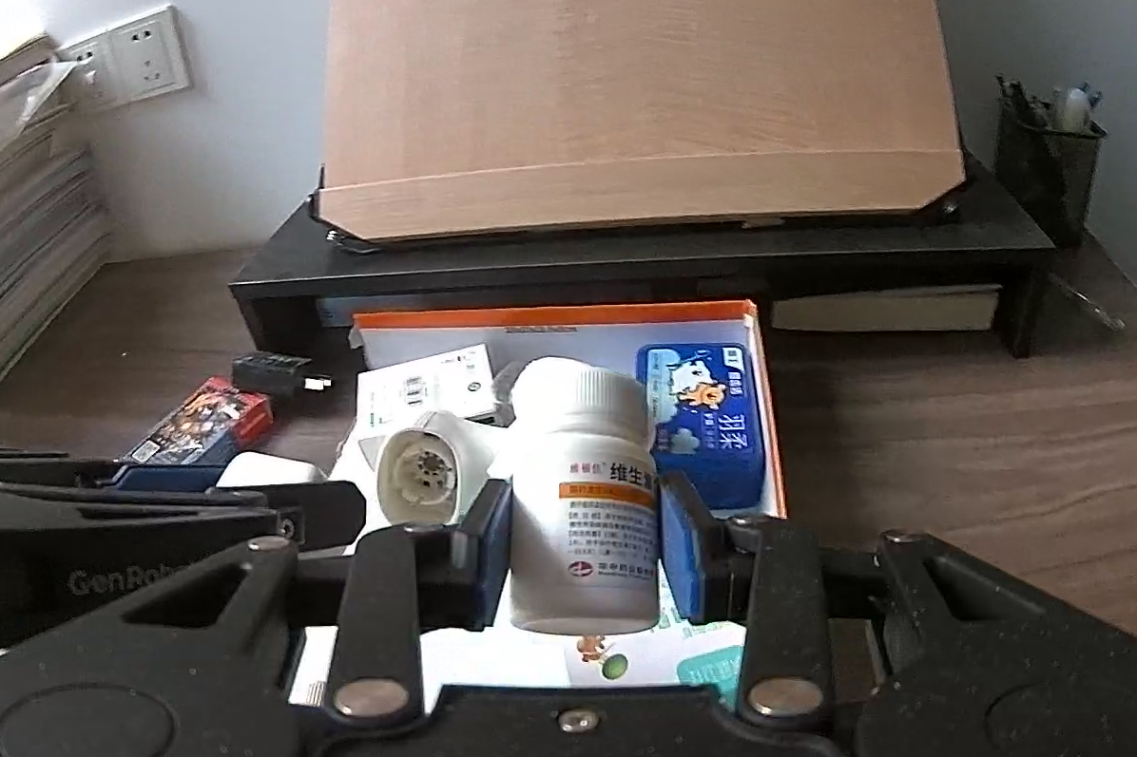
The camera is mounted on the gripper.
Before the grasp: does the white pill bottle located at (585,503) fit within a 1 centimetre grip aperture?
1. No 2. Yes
1.
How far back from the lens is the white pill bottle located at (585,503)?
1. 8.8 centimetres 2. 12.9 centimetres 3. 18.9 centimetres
2.
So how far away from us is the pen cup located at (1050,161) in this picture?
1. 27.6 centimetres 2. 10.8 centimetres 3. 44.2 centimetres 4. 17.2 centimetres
3.
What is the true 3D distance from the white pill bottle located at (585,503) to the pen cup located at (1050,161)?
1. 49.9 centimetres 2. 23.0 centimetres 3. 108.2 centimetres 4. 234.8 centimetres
1.
